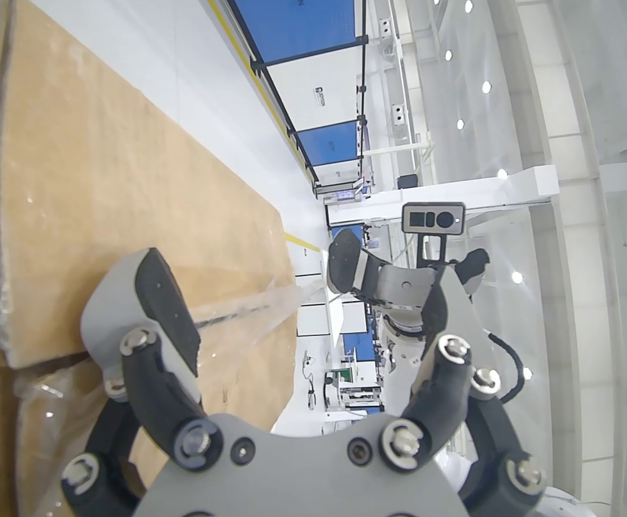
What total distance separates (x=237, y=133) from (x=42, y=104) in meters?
2.376

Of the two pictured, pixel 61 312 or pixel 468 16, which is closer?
pixel 61 312

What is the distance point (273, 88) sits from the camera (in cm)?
295.7

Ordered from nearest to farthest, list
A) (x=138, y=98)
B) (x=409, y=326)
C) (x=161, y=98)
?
(x=138, y=98)
(x=409, y=326)
(x=161, y=98)

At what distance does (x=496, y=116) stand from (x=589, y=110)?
1401mm

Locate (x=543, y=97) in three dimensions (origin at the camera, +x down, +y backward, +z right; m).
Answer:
(-2.505, -4.164, 3.582)

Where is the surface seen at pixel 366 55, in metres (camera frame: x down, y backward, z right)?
(-1.956, -2.618, 0.506)

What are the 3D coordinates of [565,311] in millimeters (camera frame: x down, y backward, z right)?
(825, -4223, 3874)

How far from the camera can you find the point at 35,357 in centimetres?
7.3

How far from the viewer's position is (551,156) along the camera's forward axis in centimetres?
416.6

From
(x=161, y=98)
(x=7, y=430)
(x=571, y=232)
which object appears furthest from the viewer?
(x=571, y=232)

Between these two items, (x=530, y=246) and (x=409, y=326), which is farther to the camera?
(x=530, y=246)

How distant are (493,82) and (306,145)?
3.697 meters

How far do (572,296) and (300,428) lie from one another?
4.293m

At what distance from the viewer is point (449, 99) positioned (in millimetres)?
5881

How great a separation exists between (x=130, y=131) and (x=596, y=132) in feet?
19.292

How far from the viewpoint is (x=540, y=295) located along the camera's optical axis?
4.566m

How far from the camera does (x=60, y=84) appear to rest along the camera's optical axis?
0.289 ft

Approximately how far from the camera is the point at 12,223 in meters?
0.071

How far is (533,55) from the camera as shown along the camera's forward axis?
4145mm

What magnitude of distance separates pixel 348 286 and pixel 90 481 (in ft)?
0.732

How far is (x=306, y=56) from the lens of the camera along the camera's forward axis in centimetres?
256.5
